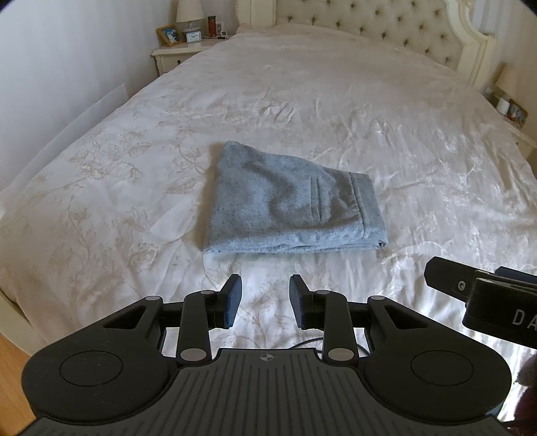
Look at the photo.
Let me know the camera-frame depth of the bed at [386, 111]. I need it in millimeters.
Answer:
667 millimeters
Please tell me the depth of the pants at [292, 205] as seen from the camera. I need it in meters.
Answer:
0.401 meters
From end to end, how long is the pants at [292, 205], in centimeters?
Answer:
28.5 centimeters
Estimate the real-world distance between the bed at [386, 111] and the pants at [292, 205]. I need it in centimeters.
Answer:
54.6 centimeters
